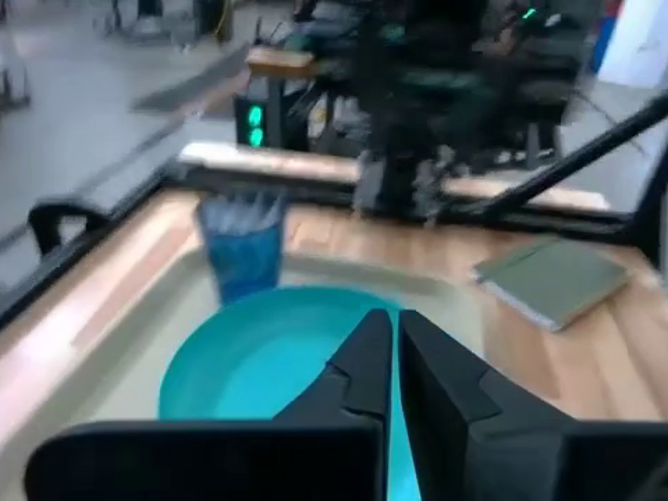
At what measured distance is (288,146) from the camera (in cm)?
202.4

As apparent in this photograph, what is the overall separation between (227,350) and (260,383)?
0.046 m

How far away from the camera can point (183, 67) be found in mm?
4425

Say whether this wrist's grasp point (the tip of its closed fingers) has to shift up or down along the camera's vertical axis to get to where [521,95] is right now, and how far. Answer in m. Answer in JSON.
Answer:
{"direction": "up", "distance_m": 0.122}

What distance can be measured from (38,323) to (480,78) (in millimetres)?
470

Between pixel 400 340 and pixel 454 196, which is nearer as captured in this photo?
pixel 400 340

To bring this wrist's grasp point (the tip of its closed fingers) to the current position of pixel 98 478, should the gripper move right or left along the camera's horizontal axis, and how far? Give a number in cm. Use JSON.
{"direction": "left", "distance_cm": 3.6}

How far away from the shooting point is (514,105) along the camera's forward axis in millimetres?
293

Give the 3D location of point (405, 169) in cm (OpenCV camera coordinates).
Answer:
(10.3, -11.5, 63.6)

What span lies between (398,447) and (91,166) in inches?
108.96

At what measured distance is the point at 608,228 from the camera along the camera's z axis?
2.066 ft

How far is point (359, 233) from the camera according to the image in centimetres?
63.3

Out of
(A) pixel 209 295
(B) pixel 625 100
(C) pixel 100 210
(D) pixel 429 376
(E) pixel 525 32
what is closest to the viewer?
(D) pixel 429 376

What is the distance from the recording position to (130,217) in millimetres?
637

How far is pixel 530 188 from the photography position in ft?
2.034

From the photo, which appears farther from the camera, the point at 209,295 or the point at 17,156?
the point at 17,156

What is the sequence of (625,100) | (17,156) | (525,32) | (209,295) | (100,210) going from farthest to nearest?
(625,100) → (17,156) → (100,210) → (209,295) → (525,32)

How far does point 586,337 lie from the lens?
0.474 meters

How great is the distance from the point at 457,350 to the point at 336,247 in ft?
1.727

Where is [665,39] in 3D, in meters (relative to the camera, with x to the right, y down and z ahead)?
(3.062, -1.947, 3.931)

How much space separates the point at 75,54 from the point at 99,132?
215.8 cm

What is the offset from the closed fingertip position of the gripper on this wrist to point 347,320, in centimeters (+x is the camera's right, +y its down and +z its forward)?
(-0.3, 5.2, 35.1)

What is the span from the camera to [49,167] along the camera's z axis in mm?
2609

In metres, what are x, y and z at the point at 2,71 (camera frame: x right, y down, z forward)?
(-2.508, -1.355, 3.566)

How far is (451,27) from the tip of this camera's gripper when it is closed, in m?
0.242

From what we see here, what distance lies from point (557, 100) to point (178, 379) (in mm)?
355
